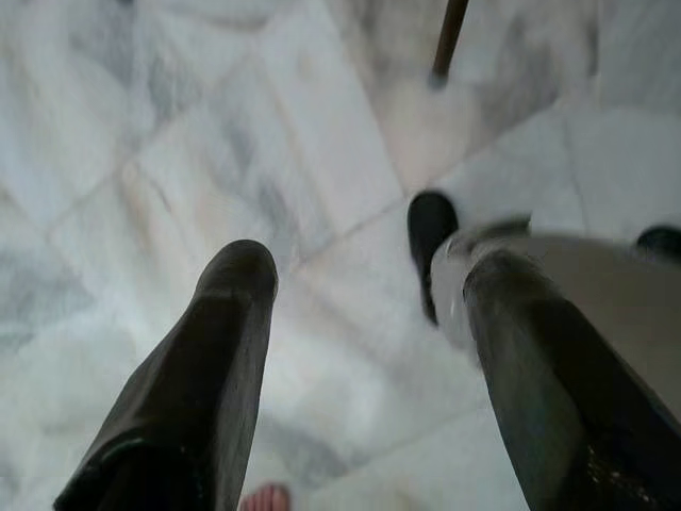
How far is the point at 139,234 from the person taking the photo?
2.202 ft

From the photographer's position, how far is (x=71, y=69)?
2.108ft

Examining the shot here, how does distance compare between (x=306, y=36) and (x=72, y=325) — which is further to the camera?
(x=72, y=325)

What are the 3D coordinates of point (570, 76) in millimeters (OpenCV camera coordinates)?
(305, -239, 570)

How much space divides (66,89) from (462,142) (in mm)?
594

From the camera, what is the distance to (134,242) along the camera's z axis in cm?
67.4

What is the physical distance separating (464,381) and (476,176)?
0.30 meters

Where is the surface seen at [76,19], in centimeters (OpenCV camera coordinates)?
(-39.2, -34.7, 63.1)

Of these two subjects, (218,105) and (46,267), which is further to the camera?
(46,267)

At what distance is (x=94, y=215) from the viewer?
2.221ft

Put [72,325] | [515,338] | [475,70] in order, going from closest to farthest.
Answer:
[515,338] < [475,70] < [72,325]

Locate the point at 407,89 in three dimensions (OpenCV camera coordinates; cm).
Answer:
(8.9, -22.8, 59.5)

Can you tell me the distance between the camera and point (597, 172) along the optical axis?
58.3 cm

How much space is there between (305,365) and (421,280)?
225 mm

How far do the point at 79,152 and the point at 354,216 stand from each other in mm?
438

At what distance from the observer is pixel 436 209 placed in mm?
594

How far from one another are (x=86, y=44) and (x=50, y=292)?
0.40 metres

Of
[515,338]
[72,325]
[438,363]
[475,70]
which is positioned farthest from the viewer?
[72,325]

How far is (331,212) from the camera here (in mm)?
632

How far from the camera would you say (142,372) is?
0.208 feet

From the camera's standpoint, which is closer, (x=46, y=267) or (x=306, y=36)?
(x=306, y=36)

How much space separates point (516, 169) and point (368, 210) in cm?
21.3

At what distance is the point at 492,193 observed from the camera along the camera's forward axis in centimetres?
60.3
